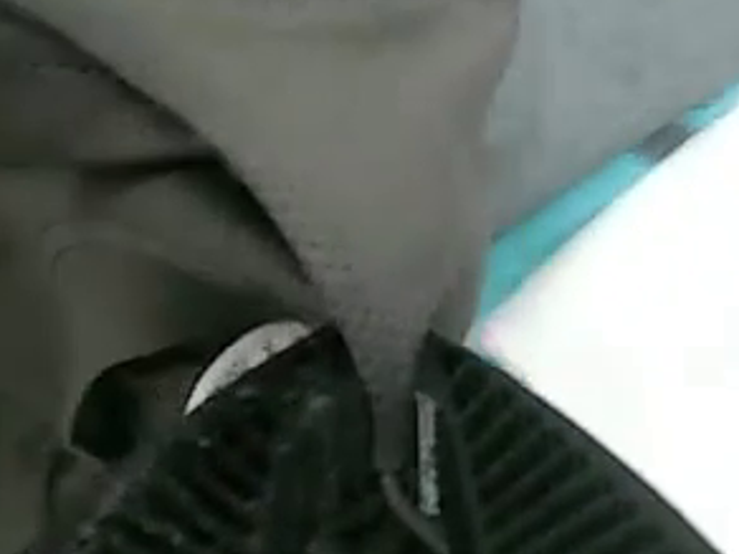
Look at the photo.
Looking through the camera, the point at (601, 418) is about 32.3 centimetres away.
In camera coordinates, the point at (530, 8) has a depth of 35.1 centimetres.
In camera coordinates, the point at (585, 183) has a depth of 34.9 centimetres.
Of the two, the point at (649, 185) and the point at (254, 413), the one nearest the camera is the point at (254, 413).
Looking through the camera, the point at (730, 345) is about 33.8 centimetres away.
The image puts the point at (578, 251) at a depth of 32.5 centimetres.
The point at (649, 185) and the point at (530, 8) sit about 6.8 centimetres from each other.
